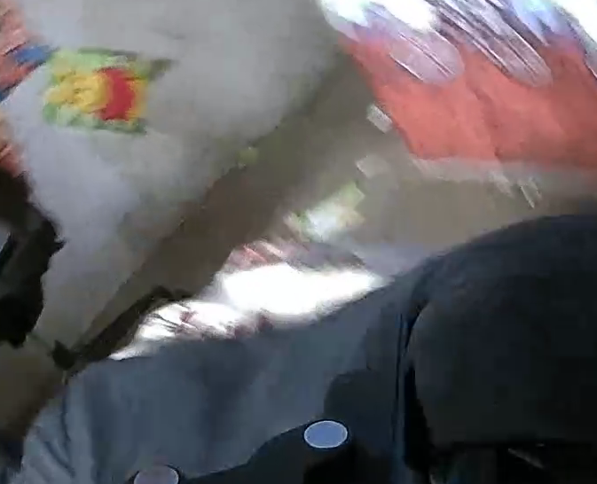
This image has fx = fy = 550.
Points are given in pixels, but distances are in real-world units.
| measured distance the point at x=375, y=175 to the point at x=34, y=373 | 1.46 meters |
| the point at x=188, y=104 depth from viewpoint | 1.92 meters |
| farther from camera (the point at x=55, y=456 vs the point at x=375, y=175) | the point at x=375, y=175 |
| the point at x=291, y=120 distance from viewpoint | 2.00 meters |
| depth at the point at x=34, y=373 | 1.84 meters |
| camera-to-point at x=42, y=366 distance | 1.85 meters |
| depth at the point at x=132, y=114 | 1.84 meters |
